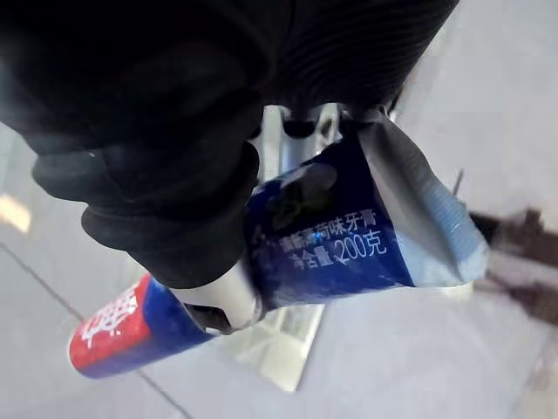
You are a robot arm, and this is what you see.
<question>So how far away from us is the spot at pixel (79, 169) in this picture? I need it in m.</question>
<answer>0.054</answer>
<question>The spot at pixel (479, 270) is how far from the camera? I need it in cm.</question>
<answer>8.4</answer>
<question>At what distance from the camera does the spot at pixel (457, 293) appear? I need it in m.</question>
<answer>0.404</answer>
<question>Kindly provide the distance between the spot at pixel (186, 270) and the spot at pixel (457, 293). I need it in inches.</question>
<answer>18.2</answer>
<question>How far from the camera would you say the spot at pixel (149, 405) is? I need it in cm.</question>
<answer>64.7</answer>
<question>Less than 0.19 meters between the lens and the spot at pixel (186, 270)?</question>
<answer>Yes.</answer>
